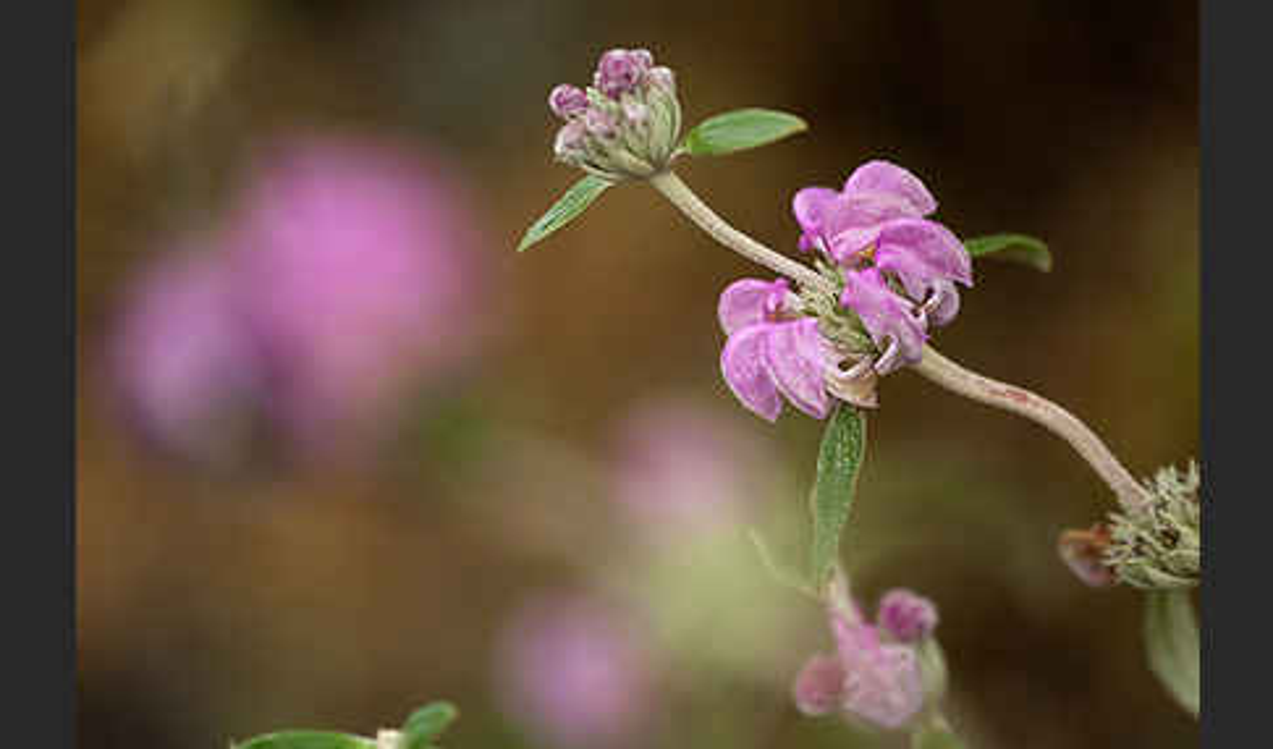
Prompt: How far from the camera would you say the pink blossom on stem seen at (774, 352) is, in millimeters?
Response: Looks like 409 millimeters.

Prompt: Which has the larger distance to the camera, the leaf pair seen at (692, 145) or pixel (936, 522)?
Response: Pixel (936, 522) is deeper.

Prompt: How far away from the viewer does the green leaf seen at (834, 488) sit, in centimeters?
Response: I'd say 40.7 centimeters.

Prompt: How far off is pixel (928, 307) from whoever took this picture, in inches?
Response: Roughly 16.4 inches.

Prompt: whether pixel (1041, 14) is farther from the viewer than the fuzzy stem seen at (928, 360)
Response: yes

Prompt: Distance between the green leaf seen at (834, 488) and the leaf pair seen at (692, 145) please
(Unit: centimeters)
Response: The distance is about 7.2 centimeters.

